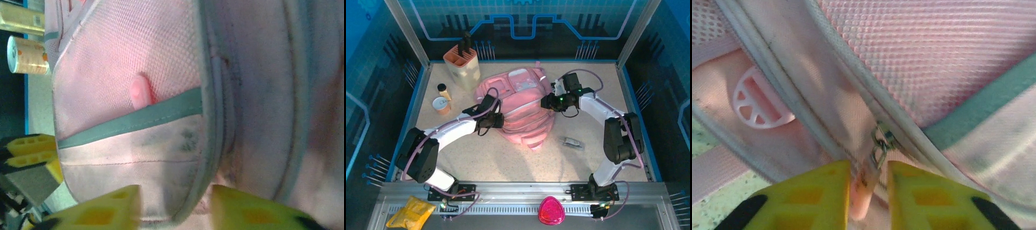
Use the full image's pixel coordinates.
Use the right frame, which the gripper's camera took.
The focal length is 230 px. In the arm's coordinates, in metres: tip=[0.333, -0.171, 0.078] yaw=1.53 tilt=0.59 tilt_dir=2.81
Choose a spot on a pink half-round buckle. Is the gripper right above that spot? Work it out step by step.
Pink half-round buckle: pixel (757, 104)
Spot straight below the gripper: (868, 172)
Offset right in the image ≈ -0.048 m
Offset up in the image ≈ 0.028 m
Image right, in the arm's axes = (cos(yaw), sin(yaw)) = (cos(1.53), sin(1.53)) = (0.041, 0.999)
Image up, in the arm's axes = (-sin(yaw), cos(yaw)) = (-0.999, 0.041)
Move = offset right * image right + offset up * image up = -0.048 * (0.041, 0.999) + 0.028 * (-0.999, 0.041) = (-0.030, -0.047) m
New position = tip + move = (0.333, -0.171) + (-0.030, -0.047) = (0.303, -0.218) m
Length of the move = sqrt((-0.030)^2 + (-0.047)^2) = 0.056 m
Lined up (within 0.02 m)? 0.056 >= 0.02, so no
